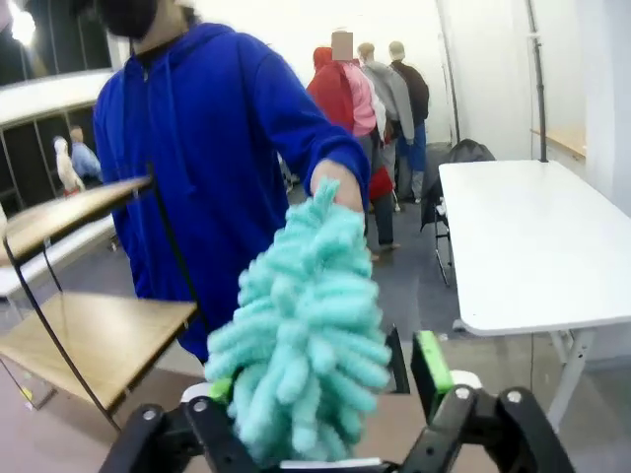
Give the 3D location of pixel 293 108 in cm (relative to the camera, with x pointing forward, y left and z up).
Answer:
(55.7, 3.8, 22.6)

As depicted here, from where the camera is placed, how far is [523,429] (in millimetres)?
85

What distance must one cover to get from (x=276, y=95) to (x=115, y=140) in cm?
34.9

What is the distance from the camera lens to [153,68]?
1.821 feet

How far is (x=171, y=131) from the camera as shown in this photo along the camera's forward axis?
1.879ft

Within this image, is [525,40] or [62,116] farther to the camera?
[62,116]

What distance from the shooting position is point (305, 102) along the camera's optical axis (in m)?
0.568

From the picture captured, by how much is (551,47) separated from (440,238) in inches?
85.39

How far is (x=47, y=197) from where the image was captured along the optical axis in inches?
207.61

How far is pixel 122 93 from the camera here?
58.3cm

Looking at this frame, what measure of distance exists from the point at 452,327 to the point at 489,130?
2109mm

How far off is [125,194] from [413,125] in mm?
2825

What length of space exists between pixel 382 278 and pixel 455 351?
777mm

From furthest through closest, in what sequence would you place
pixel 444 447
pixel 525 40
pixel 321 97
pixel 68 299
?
pixel 525 40, pixel 321 97, pixel 68 299, pixel 444 447

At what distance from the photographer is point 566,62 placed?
7.809 ft

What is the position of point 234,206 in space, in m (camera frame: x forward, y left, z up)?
(0.631, 0.149, 0.071)

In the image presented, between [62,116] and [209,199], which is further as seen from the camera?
[62,116]

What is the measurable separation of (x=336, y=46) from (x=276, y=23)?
327.1cm

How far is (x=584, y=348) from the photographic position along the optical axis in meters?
0.572

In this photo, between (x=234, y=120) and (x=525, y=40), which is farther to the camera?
(x=525, y=40)

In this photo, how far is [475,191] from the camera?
3.664ft

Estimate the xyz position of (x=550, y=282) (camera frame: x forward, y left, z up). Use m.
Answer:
(0.603, -0.470, -0.073)

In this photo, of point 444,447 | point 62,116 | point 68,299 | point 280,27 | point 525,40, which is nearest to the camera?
point 444,447
